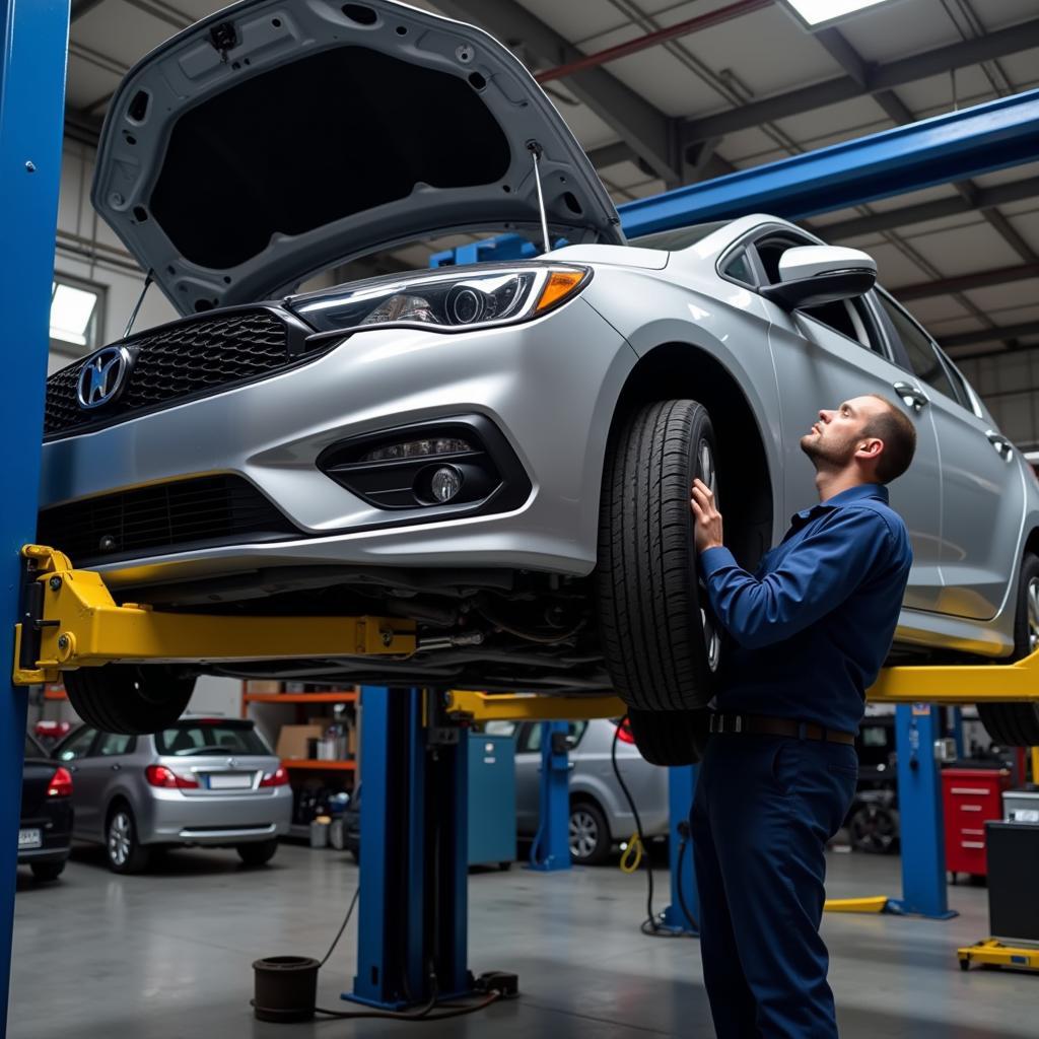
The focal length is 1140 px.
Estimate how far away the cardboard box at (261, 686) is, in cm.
1202.3
